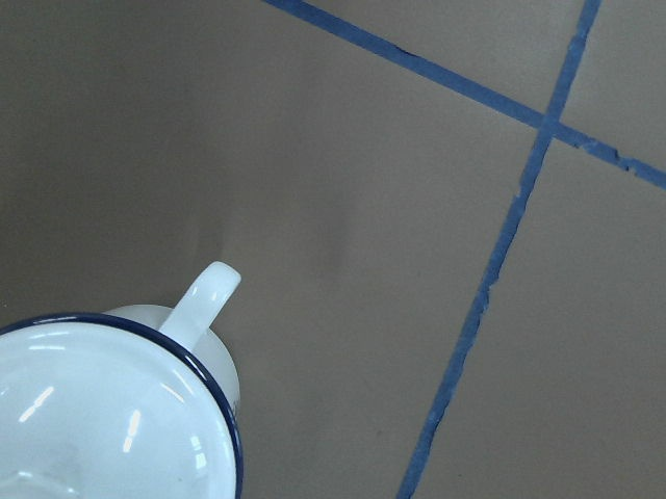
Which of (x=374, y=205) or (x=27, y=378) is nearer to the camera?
(x=27, y=378)

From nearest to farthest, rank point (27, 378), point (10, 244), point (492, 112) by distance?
point (27, 378) → point (10, 244) → point (492, 112)

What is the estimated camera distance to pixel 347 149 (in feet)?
0.89

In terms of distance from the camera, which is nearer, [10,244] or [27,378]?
[27,378]

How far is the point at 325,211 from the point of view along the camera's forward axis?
0.883 ft

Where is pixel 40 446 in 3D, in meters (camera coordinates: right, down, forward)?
(-0.091, 0.060, 0.149)

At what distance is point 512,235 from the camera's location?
0.28 metres

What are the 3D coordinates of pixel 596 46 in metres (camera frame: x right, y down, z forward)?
(0.159, -0.124, 0.291)

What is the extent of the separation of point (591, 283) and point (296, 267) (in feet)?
0.58

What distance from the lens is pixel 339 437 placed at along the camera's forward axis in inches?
10.63

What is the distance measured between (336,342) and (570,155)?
0.18 metres

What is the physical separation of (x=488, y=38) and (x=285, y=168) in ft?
0.46

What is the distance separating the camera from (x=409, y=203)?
0.28m

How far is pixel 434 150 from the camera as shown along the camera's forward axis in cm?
27.7

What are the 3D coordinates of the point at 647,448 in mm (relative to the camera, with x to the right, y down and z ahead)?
(193, 121, 295)

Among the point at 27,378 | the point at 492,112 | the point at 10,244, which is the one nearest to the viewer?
the point at 27,378

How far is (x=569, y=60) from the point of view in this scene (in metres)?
0.29

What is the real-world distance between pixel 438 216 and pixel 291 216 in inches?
3.30

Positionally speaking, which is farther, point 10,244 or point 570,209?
point 570,209

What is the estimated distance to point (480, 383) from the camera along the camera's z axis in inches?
11.05

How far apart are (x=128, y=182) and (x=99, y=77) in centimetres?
5.7

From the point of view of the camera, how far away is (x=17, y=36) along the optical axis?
24.9 cm

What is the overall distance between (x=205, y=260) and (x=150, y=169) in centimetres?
5.6
